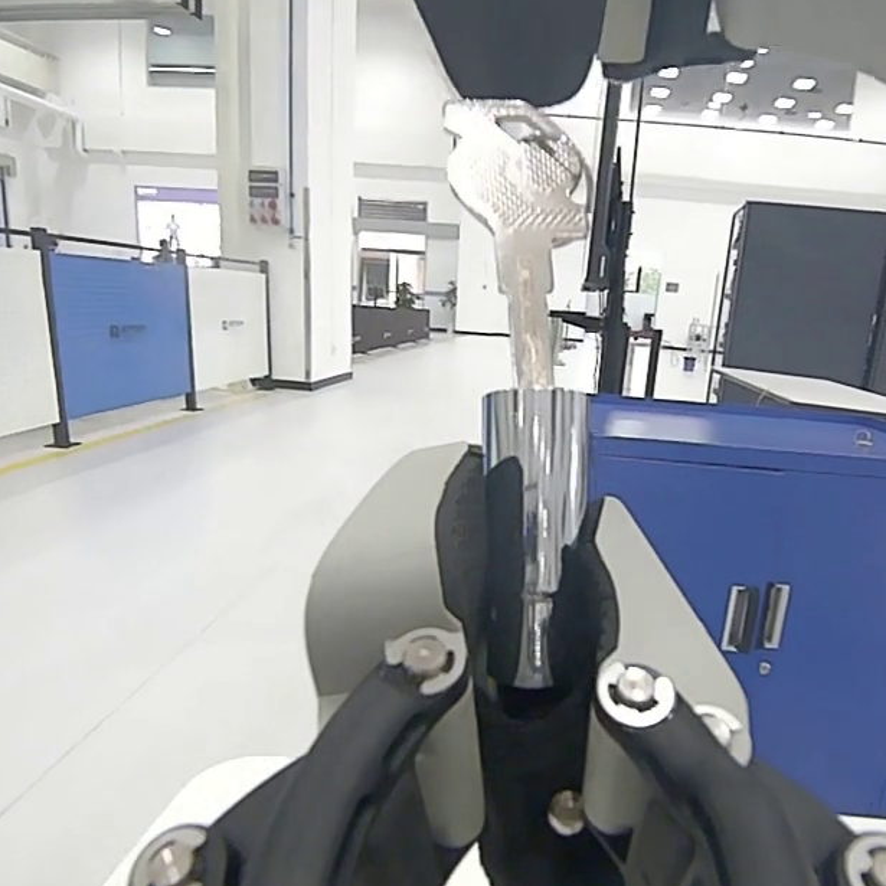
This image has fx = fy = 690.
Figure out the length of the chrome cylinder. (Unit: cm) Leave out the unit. 4.9
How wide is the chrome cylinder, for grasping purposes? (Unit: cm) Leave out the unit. 1.4
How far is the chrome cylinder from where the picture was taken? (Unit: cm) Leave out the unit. 11.6
